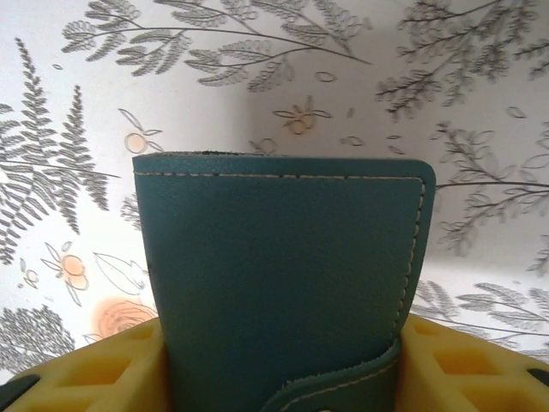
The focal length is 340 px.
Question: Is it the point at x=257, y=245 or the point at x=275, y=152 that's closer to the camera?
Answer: Checking the point at x=257, y=245 against the point at x=275, y=152, the one with less depth is the point at x=257, y=245.

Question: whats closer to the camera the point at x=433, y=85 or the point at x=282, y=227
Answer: Measured from the camera, the closer of the point at x=433, y=85 and the point at x=282, y=227 is the point at x=282, y=227.

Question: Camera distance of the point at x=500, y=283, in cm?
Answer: The distance from the camera to the point at x=500, y=283 comes out to 12.0 cm.

